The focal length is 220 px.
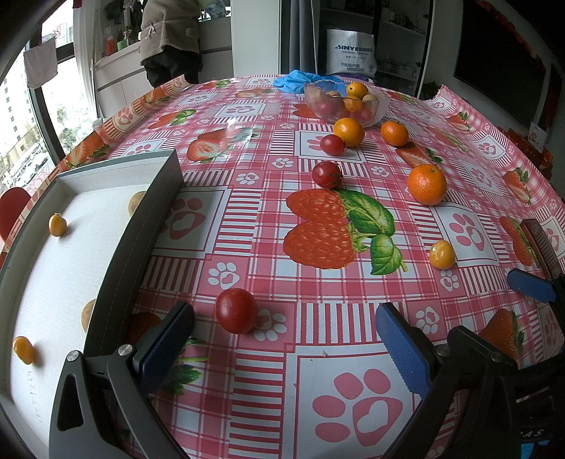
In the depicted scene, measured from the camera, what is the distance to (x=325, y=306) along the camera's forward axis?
118 millimetres

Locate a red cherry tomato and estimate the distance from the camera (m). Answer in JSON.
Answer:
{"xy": [236, 310], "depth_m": 0.099}

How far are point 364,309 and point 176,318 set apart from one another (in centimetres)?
10.0

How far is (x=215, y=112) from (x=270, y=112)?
0.313ft

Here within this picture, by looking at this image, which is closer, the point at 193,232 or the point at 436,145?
the point at 193,232

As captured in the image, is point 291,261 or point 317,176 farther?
point 317,176

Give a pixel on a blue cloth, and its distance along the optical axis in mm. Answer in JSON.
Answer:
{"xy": [300, 78], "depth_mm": 378}

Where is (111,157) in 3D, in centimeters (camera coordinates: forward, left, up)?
(23.8, 26.7, 13.0)

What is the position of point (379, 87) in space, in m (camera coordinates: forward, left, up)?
(0.469, -0.273, 0.442)

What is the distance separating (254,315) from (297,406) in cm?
5.3

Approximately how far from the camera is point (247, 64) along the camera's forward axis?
3.052ft

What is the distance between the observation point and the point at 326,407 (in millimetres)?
84

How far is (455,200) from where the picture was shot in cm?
18.0

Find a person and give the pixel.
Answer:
(170, 39)

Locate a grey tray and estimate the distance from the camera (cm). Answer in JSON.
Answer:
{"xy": [138, 226], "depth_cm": 11.8}

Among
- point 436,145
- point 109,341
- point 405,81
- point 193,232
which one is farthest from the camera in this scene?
point 405,81

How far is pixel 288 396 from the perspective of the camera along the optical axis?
8.8 centimetres

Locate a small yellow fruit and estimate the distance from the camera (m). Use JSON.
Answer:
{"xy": [442, 254], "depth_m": 0.122}

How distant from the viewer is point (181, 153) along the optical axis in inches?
8.80

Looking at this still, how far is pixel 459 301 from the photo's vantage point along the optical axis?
0.375 ft

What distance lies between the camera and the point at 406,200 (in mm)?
175

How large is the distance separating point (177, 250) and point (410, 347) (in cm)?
14.7
